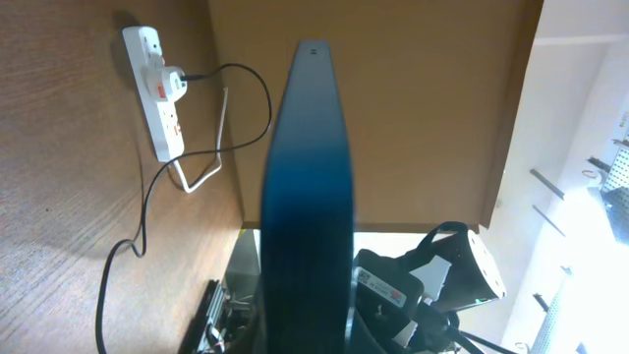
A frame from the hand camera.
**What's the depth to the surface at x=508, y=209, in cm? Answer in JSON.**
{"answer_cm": 288.2}

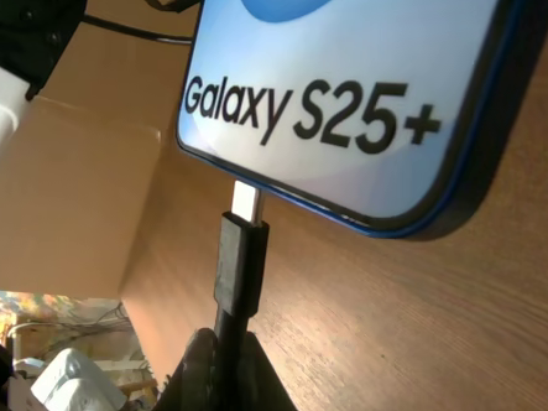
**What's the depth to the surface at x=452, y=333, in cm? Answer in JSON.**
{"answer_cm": 31.5}

